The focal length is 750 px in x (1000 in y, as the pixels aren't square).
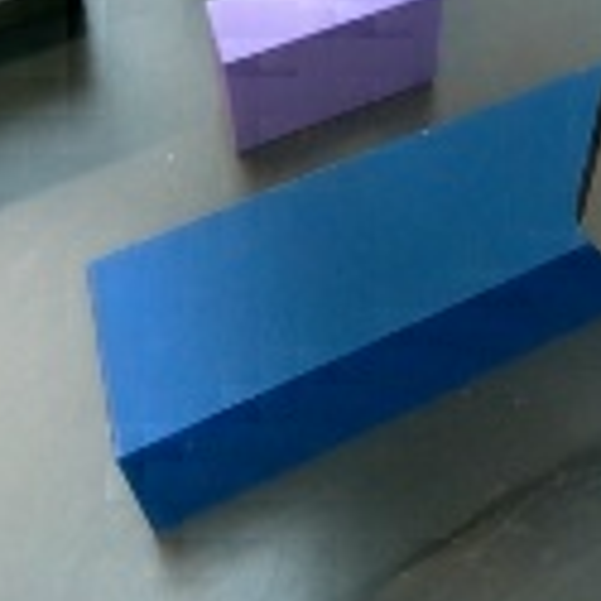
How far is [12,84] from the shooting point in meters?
0.248

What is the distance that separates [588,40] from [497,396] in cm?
10.8

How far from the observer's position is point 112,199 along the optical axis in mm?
228

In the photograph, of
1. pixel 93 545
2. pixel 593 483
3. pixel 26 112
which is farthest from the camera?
pixel 26 112

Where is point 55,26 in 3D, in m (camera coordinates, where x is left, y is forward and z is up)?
(0.082, 0.257, 0.069)

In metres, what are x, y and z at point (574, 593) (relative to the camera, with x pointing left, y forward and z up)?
(-0.053, 0.145, -0.043)

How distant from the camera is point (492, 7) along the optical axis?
0.251m

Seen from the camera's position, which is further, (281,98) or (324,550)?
(281,98)

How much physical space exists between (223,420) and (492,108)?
89mm

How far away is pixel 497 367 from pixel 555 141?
48 mm

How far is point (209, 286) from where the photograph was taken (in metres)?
0.172

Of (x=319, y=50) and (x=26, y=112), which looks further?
(x=26, y=112)

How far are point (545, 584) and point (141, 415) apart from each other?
0.282ft

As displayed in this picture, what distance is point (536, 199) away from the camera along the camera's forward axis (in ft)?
0.576

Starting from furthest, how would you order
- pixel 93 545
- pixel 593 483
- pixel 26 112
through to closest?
pixel 26 112 > pixel 93 545 > pixel 593 483

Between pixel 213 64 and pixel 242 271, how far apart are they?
0.092 m

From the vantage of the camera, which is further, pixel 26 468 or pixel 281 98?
pixel 281 98

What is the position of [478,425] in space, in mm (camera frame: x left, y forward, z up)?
(-46, 194, -24)

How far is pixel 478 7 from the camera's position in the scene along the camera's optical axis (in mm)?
251

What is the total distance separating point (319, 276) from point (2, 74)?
0.137 meters

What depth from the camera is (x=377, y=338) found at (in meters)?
0.165

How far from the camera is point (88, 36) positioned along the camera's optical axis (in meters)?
0.254

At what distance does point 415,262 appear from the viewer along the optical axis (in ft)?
0.562
